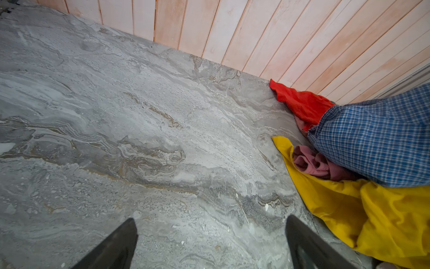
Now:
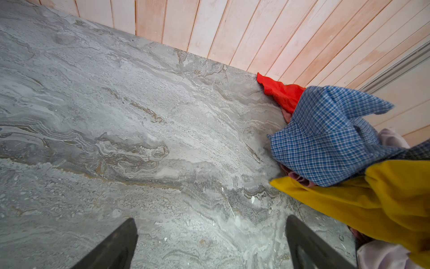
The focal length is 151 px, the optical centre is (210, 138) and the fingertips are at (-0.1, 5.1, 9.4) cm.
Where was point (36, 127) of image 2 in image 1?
[65, 130]
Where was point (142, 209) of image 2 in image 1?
[160, 212]
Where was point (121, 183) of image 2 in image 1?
[141, 185]
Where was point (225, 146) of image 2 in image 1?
[239, 152]
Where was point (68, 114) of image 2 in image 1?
[93, 117]
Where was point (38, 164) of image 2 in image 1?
[67, 165]
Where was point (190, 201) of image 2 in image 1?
[205, 206]
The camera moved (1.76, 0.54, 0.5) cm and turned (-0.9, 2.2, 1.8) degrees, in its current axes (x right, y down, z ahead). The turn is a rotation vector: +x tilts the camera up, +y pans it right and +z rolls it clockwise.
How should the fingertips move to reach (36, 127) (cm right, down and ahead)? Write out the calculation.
Match in image 1: (65, 130)
Lens distortion: small
With the camera's turn undone = (65, 130) rotated by (0.9, -2.2, -1.8) degrees = (53, 132)
Disparity in x = 53 - 36 = 17 px
Pixels from centre = 53 - 210 = -157 px
Depth = (focal length * move right - pixels from centre * move ahead) / disparity = (151 * 1.76 - (-157) * 0.5) / 17 = (265.76 - (-78.5)) / 17 = 344.26 / 17 = 20.3 cm
Right of the camera = (x - centre x) * depth / focal length = (36 - 210) * 20.3 / 151 = -23.4 cm
Down from the camera = (y - centre y) * depth / focal length = (127 - 138) * 20.3 / 151 = -1.5 cm
From the fingertips = (right, down, depth) - fingertips = (-23.4, -1.5, 20.3) - (-0.1, 5.1, 9.4) = (-23.3, -6.6, 10.9) cm
Between the fingers? no
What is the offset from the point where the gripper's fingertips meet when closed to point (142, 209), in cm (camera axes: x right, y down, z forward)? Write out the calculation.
Match in image 1: (160, 212)
Lens distortion: small
With the camera's turn undone = (160, 212) rotated by (0.9, -2.2, -1.8) degrees = (156, 212)
Disparity in x = 156 - 142 = 14 px
Pixels from centre = 156 - 210 = -54 px
Depth = (focal length * move right - pixels from centre * move ahead) / disparity = (151 * 1.76 - (-54) * 0.5) / 14 = (265.76 - (-27)) / 14 = 292.76 / 14 = 20.9 cm
Right of the camera ≈ -9.4 cm
Down from the camera ≈ 9.2 cm
From the fingertips = (right, down, depth) - fingertips = (-9.4, 9.2, 20.9) - (-0.1, 5.1, 9.4) = (-9.3, 4.1, 11.5) cm
Between the fingers? no
